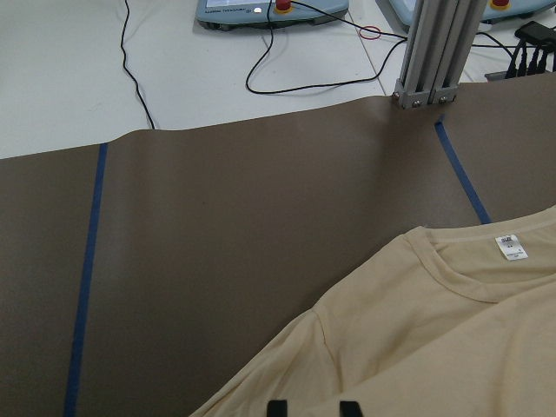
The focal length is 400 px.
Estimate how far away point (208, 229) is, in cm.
41.6
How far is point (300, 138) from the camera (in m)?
0.477
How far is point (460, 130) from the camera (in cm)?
46.3
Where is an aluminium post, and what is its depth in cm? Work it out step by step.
Location: (431, 52)
Edge pixels: (406, 44), (466, 59)
Size in pixels = √((466 - 406)² + (59 - 44)²) = 62 px
Physical size ≈ 6.9 cm
Distance = focal length × physical size / size in pixels = 400 × 6.9 / 62 = 44.5 cm
